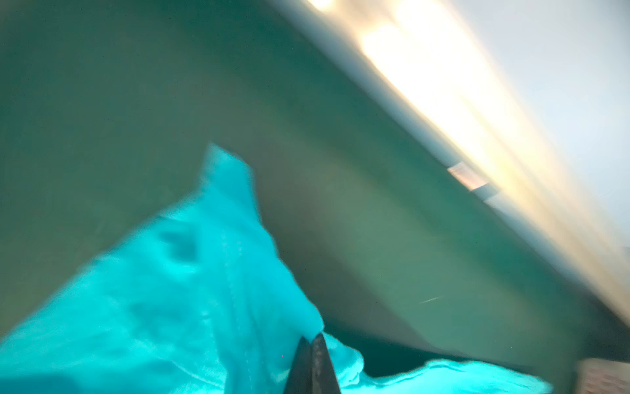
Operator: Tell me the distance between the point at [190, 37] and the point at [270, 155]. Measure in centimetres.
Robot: ~9.6cm
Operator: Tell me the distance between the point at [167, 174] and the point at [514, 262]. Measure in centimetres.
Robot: ~41.0cm
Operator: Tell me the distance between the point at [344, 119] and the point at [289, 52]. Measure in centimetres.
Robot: ~7.1cm
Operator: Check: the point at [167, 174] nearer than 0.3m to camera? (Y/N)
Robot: Y.
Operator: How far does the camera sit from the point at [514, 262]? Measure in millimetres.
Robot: The camera is 296mm from the point at [514, 262].
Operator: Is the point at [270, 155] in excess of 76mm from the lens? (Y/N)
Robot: Y.
